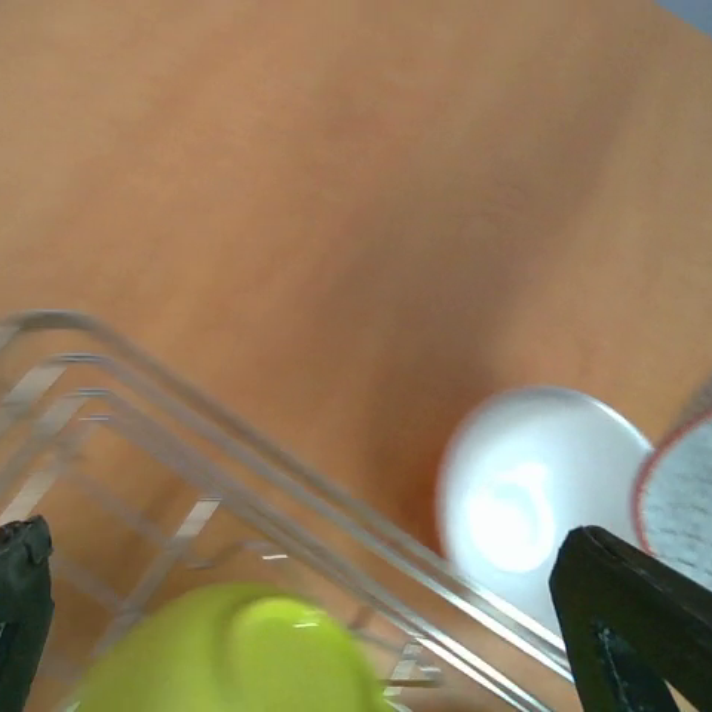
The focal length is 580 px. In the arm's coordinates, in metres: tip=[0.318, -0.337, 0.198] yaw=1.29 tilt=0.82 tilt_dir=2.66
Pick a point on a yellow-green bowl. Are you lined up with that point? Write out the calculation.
Yellow-green bowl: pixel (233, 645)
Spot straight below the gripper: (218, 558)
Offset right in the picture ≈ -0.001 m
Offset up in the picture ≈ -0.024 m
Picture right, in the arm's axes = (cos(yaw), sin(yaw)) = (cos(1.29), sin(1.29)) = (0.277, 0.961)
Picture up, in the arm's axes = (-sin(yaw), cos(yaw)) = (-0.961, 0.277)
Move = offset right × picture right + offset up × picture up = -0.001 × (0.277, 0.961) + (-0.024) × (-0.961, 0.277) = (0.023, -0.008) m
Target = tip + move = (0.318, -0.337) + (0.023, -0.008) = (0.341, -0.345) m
Length of the move = √(0.023² + (-0.008)²) = 0.024 m
Lined up (within 0.02 m)? 0.024 ≥ 0.02, so no
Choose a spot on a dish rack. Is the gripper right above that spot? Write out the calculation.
Dish rack: pixel (28, 423)
Spot straight below the gripper: (218, 558)
Offset right in the picture ≈ -0.092 m
Offset up in the picture ≈ 0.058 m
Picture right, in the arm's axes = (cos(yaw), sin(yaw)) = (cos(1.29), sin(1.29)) = (0.277, 0.961)
Picture up, in the arm's axes = (-sin(yaw), cos(yaw)) = (-0.961, 0.277)
Move = offset right × picture right + offset up × picture up = -0.092 × (0.277, 0.961) + 0.058 × (-0.961, 0.277) = (-0.081, -0.072) m
Target = tip + move = (0.318, -0.337) + (-0.081, -0.072) = (0.237, -0.409) m
Length of the move = √((-0.081)² + (-0.072)²) = 0.108 m
Lined up (within 0.02 m)? 0.108 ≥ 0.02, so no
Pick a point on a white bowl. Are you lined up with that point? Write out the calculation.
White bowl: pixel (543, 463)
Spot straight below the gripper: (218, 558)
Offset right in the picture ≈ 0.164 m
Offset up in the picture ≈ 0.049 m
Picture right, in the arm's axes = (cos(yaw), sin(yaw)) = (cos(1.29), sin(1.29)) = (0.277, 0.961)
Picture up, in the arm's axes = (-sin(yaw), cos(yaw)) = (-0.961, 0.277)
Move = offset right × picture right + offset up × picture up = 0.164 × (0.277, 0.961) + 0.049 × (-0.961, 0.277) = (-0.002, 0.171) m
Target = tip + move = (0.318, -0.337) + (-0.002, 0.171) = (0.316, -0.166) m
Length of the move = √((-0.002)² + 0.171²) = 0.171 m
Lined up (within 0.02 m)? 0.171 ≥ 0.02, so no
